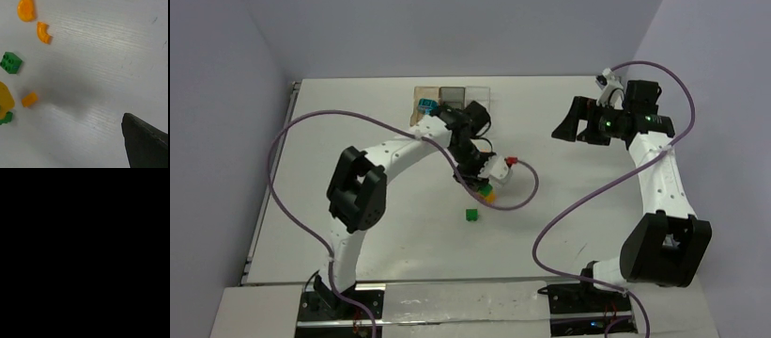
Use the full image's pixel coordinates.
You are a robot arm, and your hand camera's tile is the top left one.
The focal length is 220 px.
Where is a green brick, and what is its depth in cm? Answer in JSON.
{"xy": [10, 63], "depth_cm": 41.2}
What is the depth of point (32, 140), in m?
0.42
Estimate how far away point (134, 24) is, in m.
0.32
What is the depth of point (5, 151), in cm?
46.4
